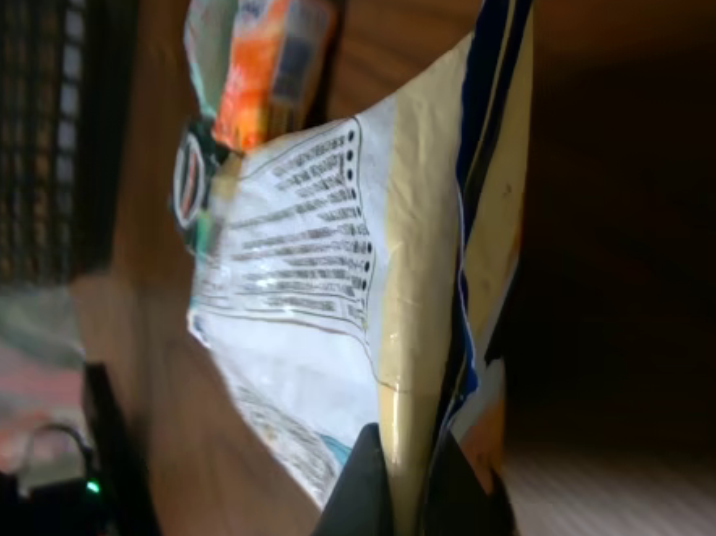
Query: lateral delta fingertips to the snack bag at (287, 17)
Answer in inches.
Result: Roughly 1.7 in left.
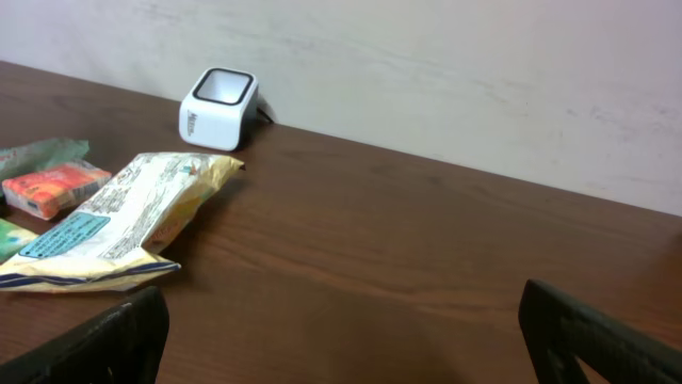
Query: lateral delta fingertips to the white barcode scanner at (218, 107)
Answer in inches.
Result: Roughly 6.7 in left.
